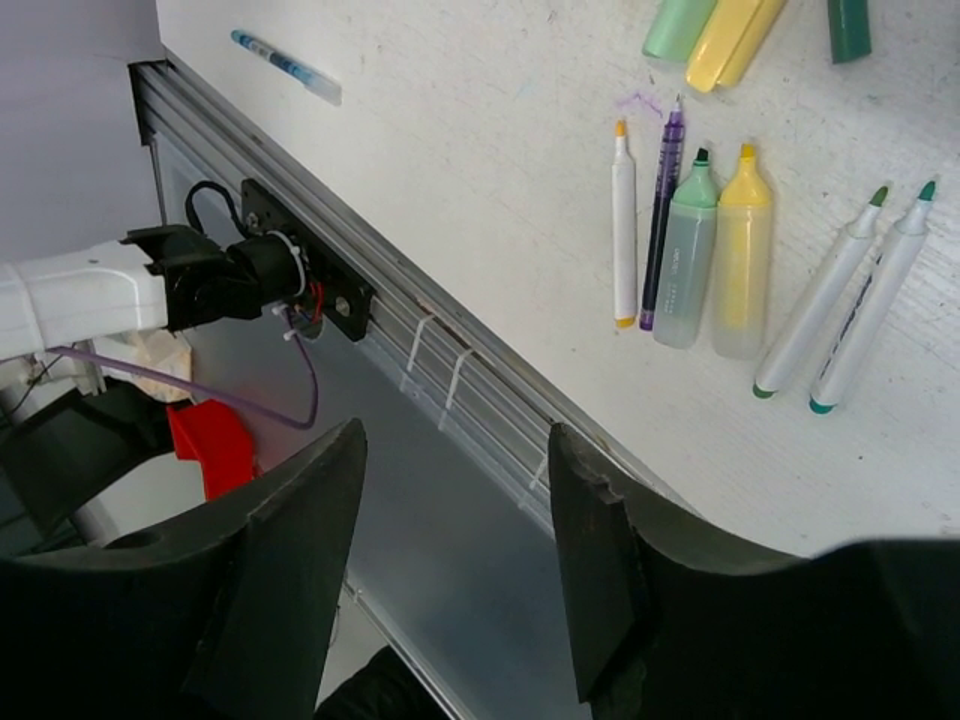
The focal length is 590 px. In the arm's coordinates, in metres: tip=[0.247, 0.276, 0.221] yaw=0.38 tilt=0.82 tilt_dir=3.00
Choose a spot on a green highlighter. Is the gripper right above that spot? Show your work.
Green highlighter: pixel (671, 38)
Where the gripper would land: (750, 256)
Offset right in the picture ≈ -0.051 m
Offset up in the picture ≈ 0.089 m
Picture right, in the arm's axes = (cos(yaw), sin(yaw)) = (cos(0.38), sin(0.38)) = (0.929, 0.371)
Picture up, in the arm's axes = (-sin(yaw), cos(yaw)) = (-0.371, 0.929)
Move = offset right * picture right + offset up * picture up = -0.051 * (0.929, 0.371) + 0.089 * (-0.371, 0.929) = (-0.080, 0.064) m
Target = tip + move = (0.247, 0.276) + (-0.080, 0.064) = (0.167, 0.340) m
Length of the move = sqrt((-0.080)^2 + 0.064^2) = 0.102 m
Lined up (within 0.02 m)? 0.102 >= 0.02, so no
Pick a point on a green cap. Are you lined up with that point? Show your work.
Green cap: pixel (851, 45)
Where the gripper would land: (750, 256)
Offset right in the picture ≈ 0.018 m
Offset up in the picture ≈ 0.088 m
Picture right, in the arm's axes = (cos(yaw), sin(yaw)) = (cos(0.38), sin(0.38)) = (0.929, 0.371)
Picture up, in the arm's axes = (-sin(yaw), cos(yaw)) = (-0.371, 0.929)
Move = offset right * picture right + offset up * picture up = 0.018 * (0.929, 0.371) + 0.088 * (-0.371, 0.929) = (-0.016, 0.088) m
Target = tip + move = (0.247, 0.276) + (-0.016, 0.088) = (0.231, 0.364) m
Length of the move = sqrt((-0.016)^2 + 0.088^2) = 0.089 m
Lined up (within 0.02 m)? 0.089 >= 0.02, so no
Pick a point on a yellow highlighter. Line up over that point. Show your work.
Yellow highlighter: pixel (738, 26)
Where the gripper would land: (750, 256)
Offset right in the picture ≈ -0.023 m
Offset up in the picture ≈ 0.093 m
Picture right, in the arm's axes = (cos(yaw), sin(yaw)) = (cos(0.38), sin(0.38)) = (0.929, 0.371)
Picture up, in the arm's axes = (-sin(yaw), cos(yaw)) = (-0.371, 0.929)
Move = offset right * picture right + offset up * picture up = -0.023 * (0.929, 0.371) + 0.093 * (-0.371, 0.929) = (-0.056, 0.078) m
Target = tip + move = (0.247, 0.276) + (-0.056, 0.078) = (0.191, 0.354) m
Length of the move = sqrt((-0.056)^2 + 0.078^2) = 0.096 m
Lined up to begin with (within 0.02 m)? 0.096 >= 0.02, so no
